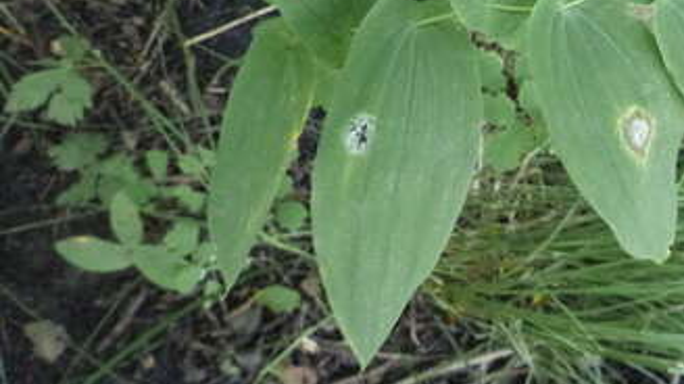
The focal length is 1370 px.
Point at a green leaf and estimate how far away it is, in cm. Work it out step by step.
Position in the image: (395, 163)
Edges: (361, 364), (424, 5)
Apparent span = √((424 - 361)² + (364 - 5)²) = 364 px
Real span ≈ 9.2 cm
Depth = focal length × real span / apparent span = 1370 × 9.2 / 364 = 34.6 cm
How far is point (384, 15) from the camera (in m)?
0.353
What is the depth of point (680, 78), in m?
0.372
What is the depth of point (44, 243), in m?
0.486
